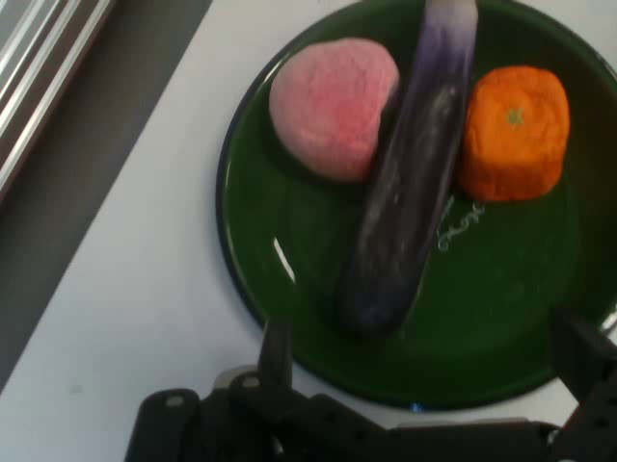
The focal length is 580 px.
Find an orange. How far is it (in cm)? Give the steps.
Position in the image: (511, 130)
Opposite edges: (505, 200), (529, 65)
Apparent size = sqrt((529 - 505)^2 + (200 - 65)^2) = 137 px
Physical size ≈ 6.8 cm
Depth = focal length * physical size / apparent size = 580 * 6.8 / 137 = 28.8 cm
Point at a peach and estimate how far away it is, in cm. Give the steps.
Position in the image: (333, 107)
Opposite edges: (306, 166), (354, 38)
Apparent size = sqrt((354 - 306)^2 + (166 - 38)^2) = 137 px
Physical size ≈ 7.0 cm
Depth = focal length * physical size / apparent size = 580 * 7.0 / 137 = 29.6 cm
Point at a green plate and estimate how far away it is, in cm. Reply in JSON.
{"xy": [308, 250], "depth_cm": 33.1}
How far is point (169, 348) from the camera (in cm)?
33.3
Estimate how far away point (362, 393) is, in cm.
28.2
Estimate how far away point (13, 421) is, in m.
0.34
